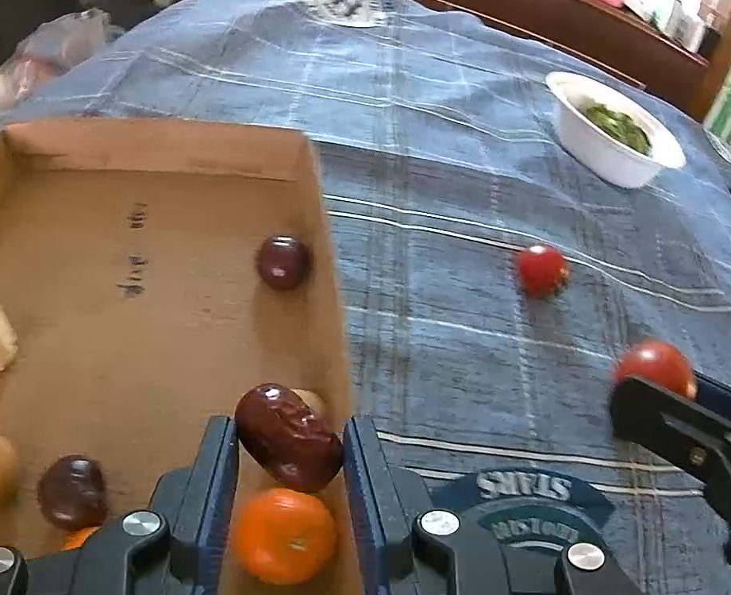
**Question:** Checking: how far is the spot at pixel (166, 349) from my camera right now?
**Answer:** ~21.1 cm

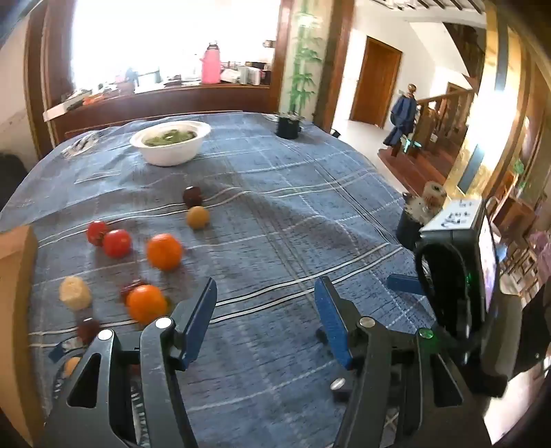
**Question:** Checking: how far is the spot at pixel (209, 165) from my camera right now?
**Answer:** ~28.8 cm

